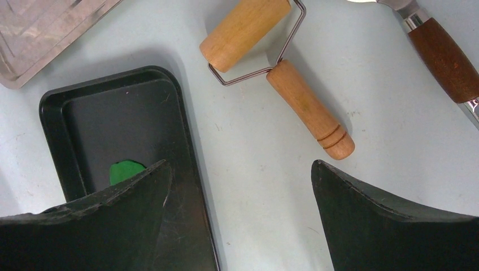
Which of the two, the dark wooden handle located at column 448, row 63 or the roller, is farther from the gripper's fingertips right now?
dark wooden handle
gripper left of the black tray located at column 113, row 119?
No.
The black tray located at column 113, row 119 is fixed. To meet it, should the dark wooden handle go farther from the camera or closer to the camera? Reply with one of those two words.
farther
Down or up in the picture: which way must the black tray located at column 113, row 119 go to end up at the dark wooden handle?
up
